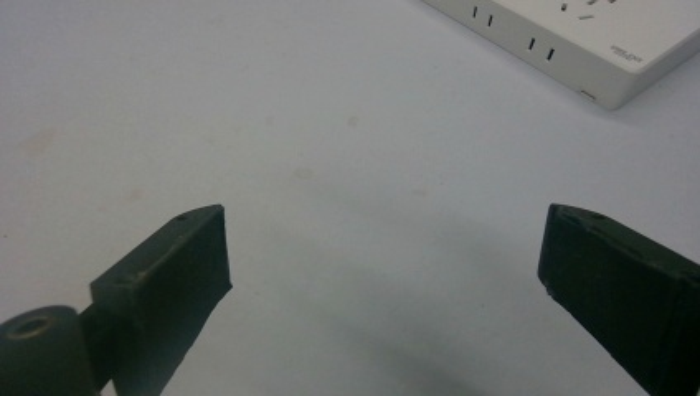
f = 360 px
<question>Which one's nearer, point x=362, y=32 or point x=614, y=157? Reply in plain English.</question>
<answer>Should be point x=614, y=157.</answer>
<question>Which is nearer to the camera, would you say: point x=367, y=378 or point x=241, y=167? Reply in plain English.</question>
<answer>Point x=367, y=378 is in front.</answer>
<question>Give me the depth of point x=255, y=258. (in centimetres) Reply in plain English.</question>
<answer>16.0 cm, roughly.</answer>
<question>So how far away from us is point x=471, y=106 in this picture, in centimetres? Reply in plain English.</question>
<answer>19.7 cm, roughly.</answer>
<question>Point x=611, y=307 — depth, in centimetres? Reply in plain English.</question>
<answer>Estimated at 7.5 cm.</answer>
